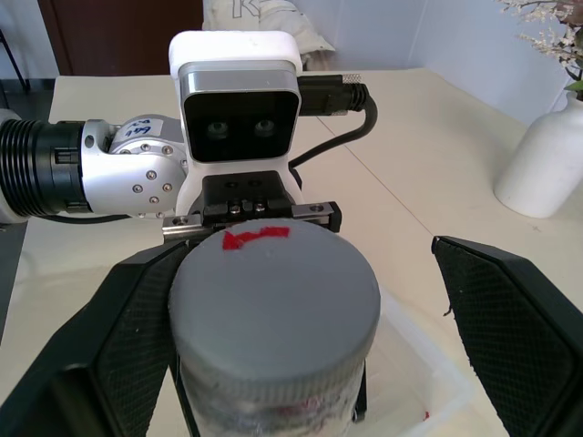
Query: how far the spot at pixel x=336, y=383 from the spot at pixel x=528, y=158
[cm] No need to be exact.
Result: 46
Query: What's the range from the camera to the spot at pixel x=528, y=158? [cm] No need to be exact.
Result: 43
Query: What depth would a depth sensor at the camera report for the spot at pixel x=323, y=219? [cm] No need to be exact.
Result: 15
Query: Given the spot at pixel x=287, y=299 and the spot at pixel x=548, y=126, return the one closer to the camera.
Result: spot at pixel x=287, y=299
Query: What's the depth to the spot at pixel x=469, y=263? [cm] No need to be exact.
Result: 9
